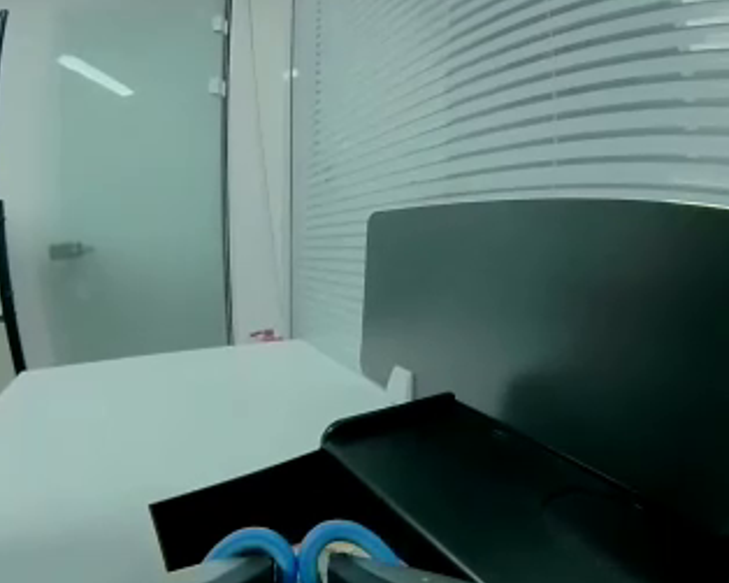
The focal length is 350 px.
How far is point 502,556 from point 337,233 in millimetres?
594

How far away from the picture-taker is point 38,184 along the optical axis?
1256 millimetres

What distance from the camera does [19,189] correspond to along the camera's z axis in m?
1.220

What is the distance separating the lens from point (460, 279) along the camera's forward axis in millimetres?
361

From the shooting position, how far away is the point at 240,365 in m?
0.583

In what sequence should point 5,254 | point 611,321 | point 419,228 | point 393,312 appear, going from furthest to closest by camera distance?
point 5,254 → point 393,312 → point 419,228 → point 611,321

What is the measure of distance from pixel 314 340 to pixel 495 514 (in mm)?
624

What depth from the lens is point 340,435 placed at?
0.237m

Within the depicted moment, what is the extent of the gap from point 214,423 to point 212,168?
149.2 centimetres

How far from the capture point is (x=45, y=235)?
1.295 m

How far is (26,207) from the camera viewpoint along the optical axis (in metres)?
1.244

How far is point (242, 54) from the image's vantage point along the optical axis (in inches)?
59.72

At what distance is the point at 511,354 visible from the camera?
307mm

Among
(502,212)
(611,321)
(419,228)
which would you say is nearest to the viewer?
(611,321)

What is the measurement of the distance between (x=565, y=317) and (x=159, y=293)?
1.701 m

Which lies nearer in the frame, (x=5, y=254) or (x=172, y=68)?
(x=5, y=254)

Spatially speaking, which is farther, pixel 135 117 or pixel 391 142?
pixel 135 117

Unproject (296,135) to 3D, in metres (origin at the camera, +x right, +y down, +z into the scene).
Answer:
(-0.147, -0.360, 0.791)

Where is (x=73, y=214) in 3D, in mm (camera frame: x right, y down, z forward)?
(-1332, -434, 1340)

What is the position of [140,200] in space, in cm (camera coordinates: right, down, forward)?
(-101.4, -46.7, 145.4)

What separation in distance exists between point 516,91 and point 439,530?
399mm

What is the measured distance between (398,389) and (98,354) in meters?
1.704

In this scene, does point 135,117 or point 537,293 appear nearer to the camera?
point 537,293
